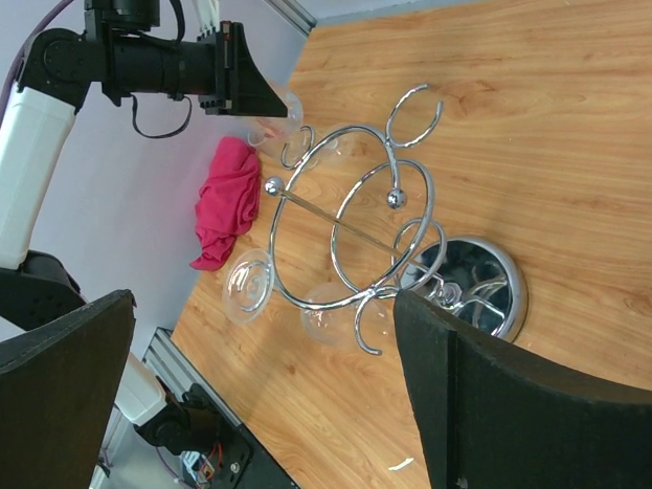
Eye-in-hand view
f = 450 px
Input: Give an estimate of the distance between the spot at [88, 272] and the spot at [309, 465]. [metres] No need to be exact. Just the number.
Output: 0.54
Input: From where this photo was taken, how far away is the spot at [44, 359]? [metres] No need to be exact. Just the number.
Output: 0.09
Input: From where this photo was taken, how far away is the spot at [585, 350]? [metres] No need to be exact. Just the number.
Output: 0.43
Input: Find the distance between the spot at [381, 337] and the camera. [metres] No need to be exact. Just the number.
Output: 0.57
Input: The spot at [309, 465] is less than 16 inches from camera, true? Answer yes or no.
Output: no
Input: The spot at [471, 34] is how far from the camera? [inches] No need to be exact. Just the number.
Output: 25
